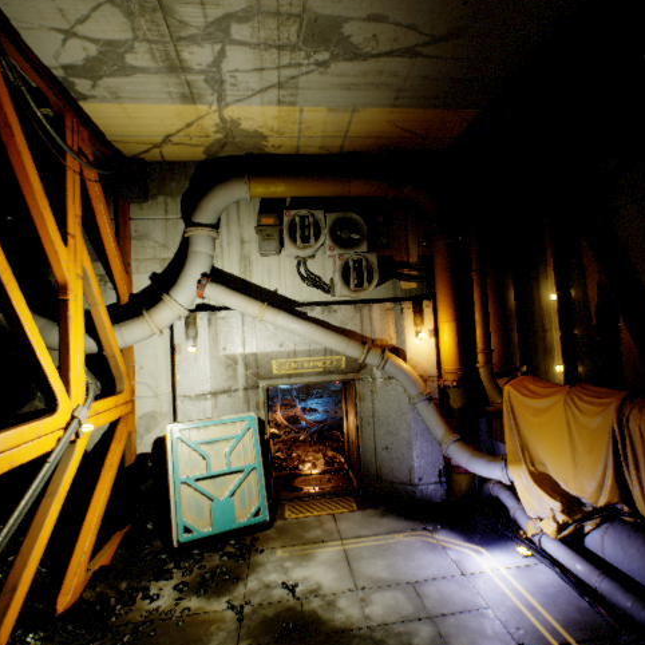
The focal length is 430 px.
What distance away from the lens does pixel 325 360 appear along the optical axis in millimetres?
8848

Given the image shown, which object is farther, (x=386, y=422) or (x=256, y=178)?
(x=386, y=422)

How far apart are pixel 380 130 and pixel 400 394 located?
5.12 meters

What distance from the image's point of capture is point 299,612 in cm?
547

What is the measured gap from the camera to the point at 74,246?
623 centimetres

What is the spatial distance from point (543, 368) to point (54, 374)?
336 inches

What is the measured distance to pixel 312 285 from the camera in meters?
8.87

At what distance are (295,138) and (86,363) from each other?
5.86 m

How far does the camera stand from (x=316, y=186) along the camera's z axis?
27.5ft

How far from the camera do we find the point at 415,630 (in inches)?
195

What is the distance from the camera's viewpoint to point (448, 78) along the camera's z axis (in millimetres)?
6241

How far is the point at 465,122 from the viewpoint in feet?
24.9

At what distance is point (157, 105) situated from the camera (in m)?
6.68

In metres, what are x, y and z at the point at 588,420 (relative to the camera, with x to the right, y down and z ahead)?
(3.62, 1.33, 5.70)

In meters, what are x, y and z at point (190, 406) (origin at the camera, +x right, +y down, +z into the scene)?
(-2.46, 1.56, 8.19)

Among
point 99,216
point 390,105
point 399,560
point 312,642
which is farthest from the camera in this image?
point 99,216

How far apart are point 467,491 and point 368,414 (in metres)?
2.43

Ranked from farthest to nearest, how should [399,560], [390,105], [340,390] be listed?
[340,390] → [390,105] → [399,560]

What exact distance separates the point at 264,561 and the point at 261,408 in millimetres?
2933

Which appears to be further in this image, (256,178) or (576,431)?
(256,178)

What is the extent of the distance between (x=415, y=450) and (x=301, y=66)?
7.02 meters

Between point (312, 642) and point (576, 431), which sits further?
point (576, 431)

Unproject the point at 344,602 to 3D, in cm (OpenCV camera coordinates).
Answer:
(30, 359, 558)
